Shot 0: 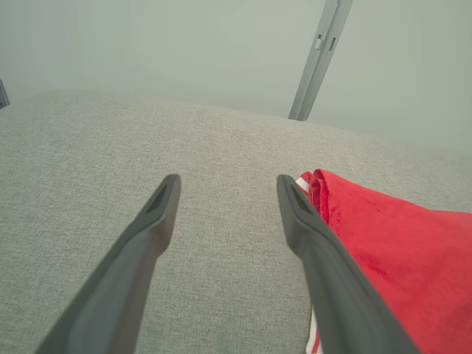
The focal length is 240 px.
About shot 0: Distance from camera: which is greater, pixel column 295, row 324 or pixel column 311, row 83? pixel column 311, row 83
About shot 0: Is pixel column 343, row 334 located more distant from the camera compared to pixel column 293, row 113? no
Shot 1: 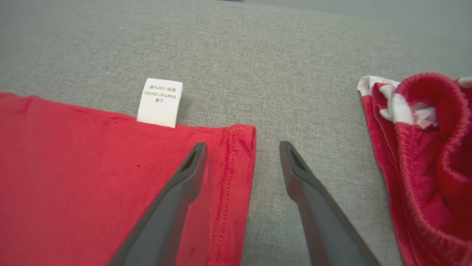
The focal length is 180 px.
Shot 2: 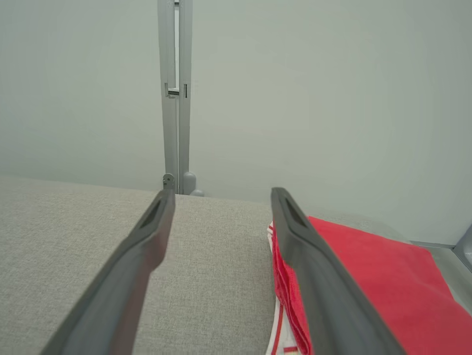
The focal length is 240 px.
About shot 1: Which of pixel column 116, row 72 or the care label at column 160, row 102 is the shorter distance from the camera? care label at column 160, row 102
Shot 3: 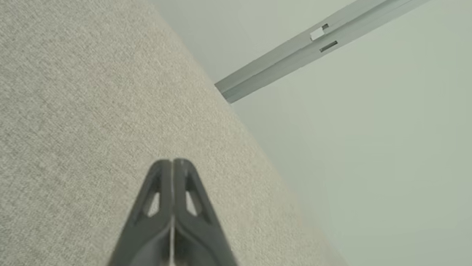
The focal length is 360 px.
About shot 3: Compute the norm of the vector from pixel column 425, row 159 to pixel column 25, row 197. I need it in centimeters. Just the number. 95.4
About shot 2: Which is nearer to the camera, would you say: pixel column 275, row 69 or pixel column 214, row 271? pixel column 214, row 271
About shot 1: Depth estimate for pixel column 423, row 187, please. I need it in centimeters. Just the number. 10.6
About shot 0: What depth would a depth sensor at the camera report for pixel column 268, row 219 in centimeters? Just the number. 24.2
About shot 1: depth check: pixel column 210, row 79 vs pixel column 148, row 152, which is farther pixel column 210, row 79
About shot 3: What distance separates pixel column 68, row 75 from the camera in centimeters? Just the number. 21.5
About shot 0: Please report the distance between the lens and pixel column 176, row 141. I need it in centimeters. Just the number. 31.9
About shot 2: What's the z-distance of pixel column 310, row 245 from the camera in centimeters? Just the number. 8.0
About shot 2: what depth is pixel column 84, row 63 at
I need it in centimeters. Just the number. 57.4
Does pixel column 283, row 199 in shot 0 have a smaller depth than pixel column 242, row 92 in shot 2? yes
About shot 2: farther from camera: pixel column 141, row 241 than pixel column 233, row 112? no
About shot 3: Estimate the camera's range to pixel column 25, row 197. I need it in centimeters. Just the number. 15.5
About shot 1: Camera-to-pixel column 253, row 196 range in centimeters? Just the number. 11.4
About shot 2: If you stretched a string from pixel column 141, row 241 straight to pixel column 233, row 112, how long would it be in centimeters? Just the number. 61.4
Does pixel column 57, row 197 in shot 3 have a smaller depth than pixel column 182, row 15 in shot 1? yes
